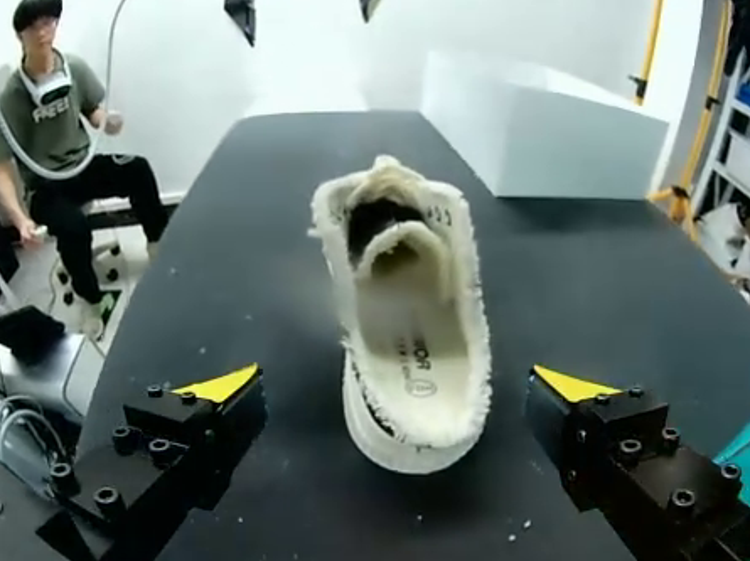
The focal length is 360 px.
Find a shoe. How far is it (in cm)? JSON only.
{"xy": [433, 363], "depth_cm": 19.6}
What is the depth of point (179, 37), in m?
1.084
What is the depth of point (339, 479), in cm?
15.7
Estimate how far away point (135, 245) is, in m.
1.428
